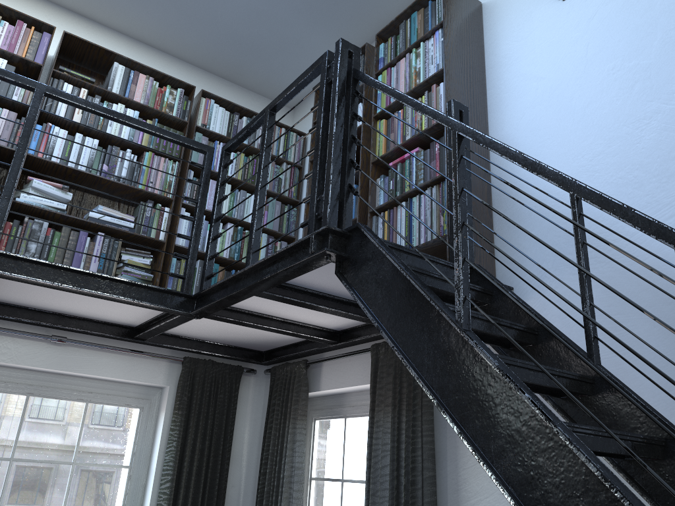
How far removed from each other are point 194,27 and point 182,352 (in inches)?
86.1

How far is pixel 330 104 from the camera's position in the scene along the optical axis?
90.7 inches

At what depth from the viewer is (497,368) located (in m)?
1.32

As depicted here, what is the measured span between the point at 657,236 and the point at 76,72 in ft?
11.2

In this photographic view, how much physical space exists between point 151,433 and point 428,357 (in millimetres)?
2609

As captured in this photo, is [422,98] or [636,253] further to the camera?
[422,98]

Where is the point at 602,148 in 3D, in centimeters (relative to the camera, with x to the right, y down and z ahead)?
(103, -32, 228)

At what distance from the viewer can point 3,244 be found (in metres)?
3.02

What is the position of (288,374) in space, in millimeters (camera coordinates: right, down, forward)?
(-298, 880, 3542)

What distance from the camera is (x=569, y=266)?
2252mm

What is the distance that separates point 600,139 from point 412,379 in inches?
50.5

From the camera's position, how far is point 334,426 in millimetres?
3437

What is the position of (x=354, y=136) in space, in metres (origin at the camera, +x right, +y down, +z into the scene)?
(0.06, -0.35, 2.17)

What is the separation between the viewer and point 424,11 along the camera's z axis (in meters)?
3.13

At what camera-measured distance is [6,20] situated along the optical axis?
348 centimetres

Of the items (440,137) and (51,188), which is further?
(51,188)

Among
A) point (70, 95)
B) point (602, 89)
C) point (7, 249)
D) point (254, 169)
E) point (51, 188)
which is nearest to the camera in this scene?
point (602, 89)

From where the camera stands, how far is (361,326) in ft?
10.2

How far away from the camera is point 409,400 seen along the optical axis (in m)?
2.61

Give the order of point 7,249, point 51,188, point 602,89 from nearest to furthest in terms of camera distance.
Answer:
point 602,89
point 7,249
point 51,188

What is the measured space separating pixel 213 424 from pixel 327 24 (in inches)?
105

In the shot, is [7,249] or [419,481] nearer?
[419,481]

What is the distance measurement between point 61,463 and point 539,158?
2.97 m
